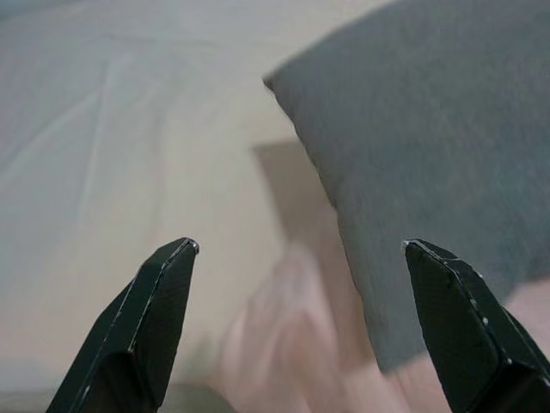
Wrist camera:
In this picture, how far from the camera is point (x=195, y=83)? Answer: ~21.0 inches.
In this picture, how far from the camera is point (x=142, y=307)? Answer: ~2.9 inches.
In this picture, how far from the camera is point (x=429, y=316)? Answer: ~3.8 inches.
In this picture, how far from the camera is point (x=284, y=290)? Answer: ~12.8 inches.
In this picture, how far from the camera is point (x=180, y=120)? Answer: ~19.3 inches.
In this picture, how far from the camera is point (x=59, y=275)? Answer: ~15.5 inches.
what depth is point (x=343, y=237) at Answer: ~9.1 inches.
